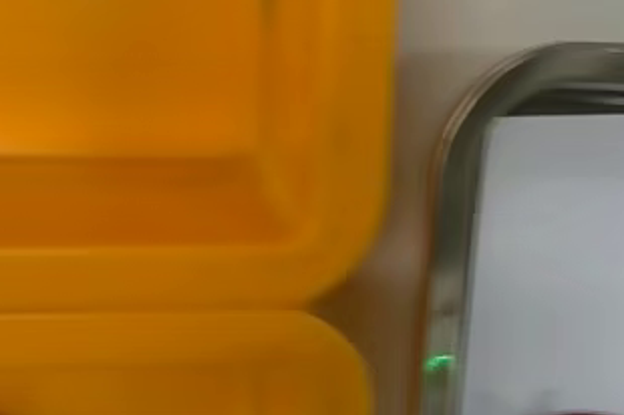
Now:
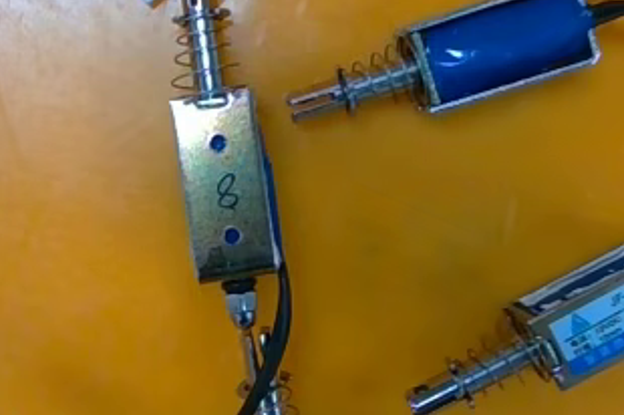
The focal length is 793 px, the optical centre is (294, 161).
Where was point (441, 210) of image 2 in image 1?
out of view
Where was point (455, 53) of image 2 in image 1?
out of view
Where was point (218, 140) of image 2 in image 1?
out of view
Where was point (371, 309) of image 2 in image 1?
out of view
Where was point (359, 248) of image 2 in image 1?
out of view
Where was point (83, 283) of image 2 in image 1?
out of view
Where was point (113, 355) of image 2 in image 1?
out of view
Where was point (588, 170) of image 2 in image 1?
out of view
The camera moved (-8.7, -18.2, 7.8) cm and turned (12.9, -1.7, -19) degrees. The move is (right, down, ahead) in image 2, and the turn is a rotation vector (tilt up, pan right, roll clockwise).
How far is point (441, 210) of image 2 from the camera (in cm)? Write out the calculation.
In image 1: out of view, so can't triangulate
Depth: about 14.3 cm
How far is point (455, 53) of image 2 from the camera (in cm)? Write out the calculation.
In image 1: out of view, so can't triangulate
Depth: about 13.0 cm
